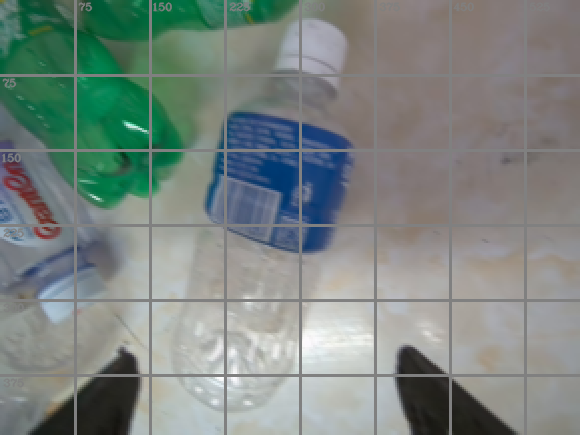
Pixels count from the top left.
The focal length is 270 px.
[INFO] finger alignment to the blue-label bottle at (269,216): 0.2 cm to the right, 4.0 cm up
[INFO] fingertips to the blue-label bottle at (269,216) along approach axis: 2.9 cm
